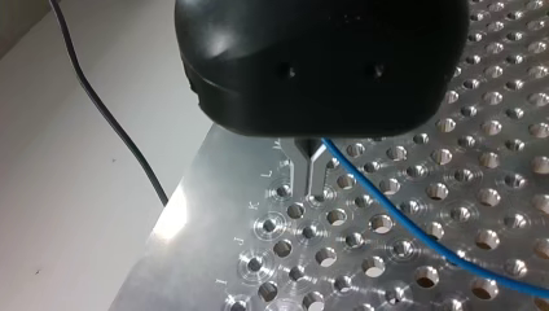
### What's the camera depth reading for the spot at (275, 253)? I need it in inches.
6.9 inches

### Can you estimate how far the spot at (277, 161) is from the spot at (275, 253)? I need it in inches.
2.1 inches

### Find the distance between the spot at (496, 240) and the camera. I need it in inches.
6.1 inches

